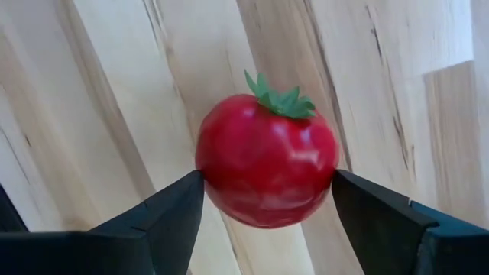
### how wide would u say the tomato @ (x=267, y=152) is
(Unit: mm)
62

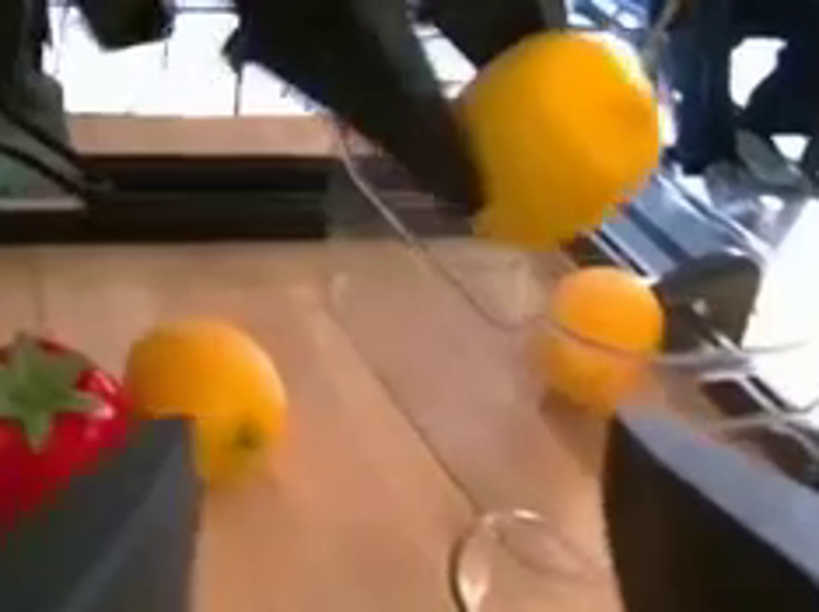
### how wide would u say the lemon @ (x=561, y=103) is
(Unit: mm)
45

